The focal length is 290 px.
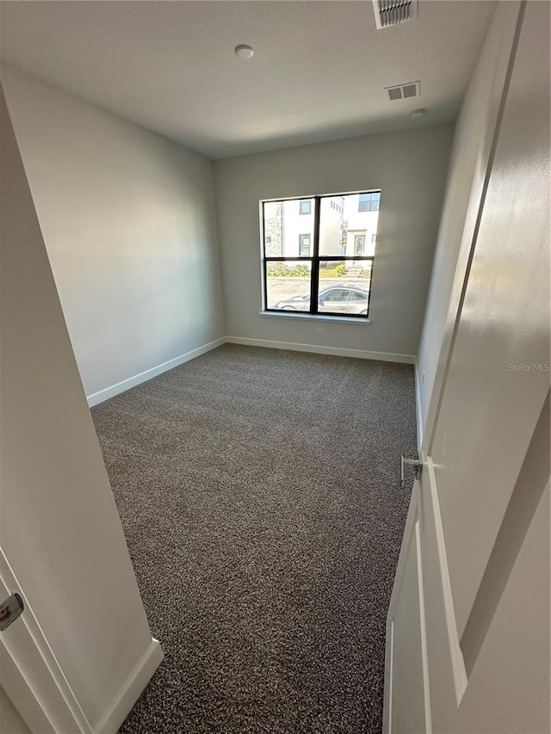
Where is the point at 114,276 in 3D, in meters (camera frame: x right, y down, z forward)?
(-1.76, -0.99, 3.19)

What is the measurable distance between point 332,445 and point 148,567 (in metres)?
1.52

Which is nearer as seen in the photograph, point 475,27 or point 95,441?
point 95,441

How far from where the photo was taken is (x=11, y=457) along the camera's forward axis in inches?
23.8

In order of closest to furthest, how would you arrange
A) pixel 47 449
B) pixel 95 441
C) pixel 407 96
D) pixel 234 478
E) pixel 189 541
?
pixel 47 449 → pixel 95 441 → pixel 189 541 → pixel 234 478 → pixel 407 96

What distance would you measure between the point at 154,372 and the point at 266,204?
2.94 m

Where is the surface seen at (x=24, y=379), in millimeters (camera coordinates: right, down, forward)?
(-527, 25, 612)

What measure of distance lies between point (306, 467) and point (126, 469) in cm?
136

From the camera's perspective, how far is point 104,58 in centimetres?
207

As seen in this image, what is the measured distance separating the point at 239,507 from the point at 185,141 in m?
4.16

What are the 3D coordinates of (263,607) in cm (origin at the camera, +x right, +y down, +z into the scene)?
(-6, 109, 132)

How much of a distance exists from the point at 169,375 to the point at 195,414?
119cm

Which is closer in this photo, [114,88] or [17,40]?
[17,40]

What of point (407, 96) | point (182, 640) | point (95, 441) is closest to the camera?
point (95, 441)

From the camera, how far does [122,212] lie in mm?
3156

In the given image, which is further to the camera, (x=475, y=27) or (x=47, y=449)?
(x=475, y=27)

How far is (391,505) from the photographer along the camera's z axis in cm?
185

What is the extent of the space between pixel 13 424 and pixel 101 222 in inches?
122

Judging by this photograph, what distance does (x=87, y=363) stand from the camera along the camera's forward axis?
304cm

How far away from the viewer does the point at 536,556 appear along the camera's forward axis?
0.86 ft

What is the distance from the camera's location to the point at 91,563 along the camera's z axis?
0.83m

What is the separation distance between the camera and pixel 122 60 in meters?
2.09

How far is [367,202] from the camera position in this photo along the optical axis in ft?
12.5
